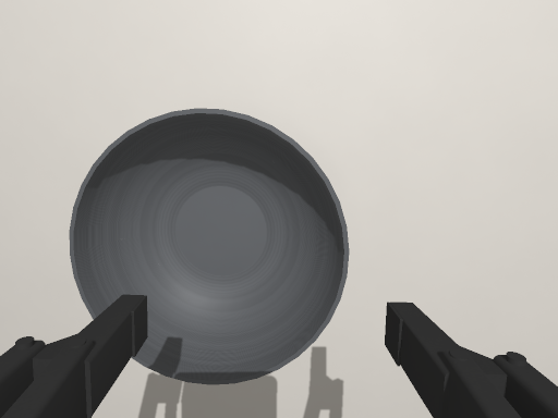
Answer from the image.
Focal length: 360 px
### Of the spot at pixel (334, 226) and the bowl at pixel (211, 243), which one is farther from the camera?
The bowl at pixel (211, 243).

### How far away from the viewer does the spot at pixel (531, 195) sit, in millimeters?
283 mm.

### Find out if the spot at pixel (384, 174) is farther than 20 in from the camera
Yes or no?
No.

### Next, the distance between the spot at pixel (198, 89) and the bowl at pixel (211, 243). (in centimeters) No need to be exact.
12 cm.

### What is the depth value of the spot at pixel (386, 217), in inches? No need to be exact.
11 in.

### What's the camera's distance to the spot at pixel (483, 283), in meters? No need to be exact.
0.30 m.

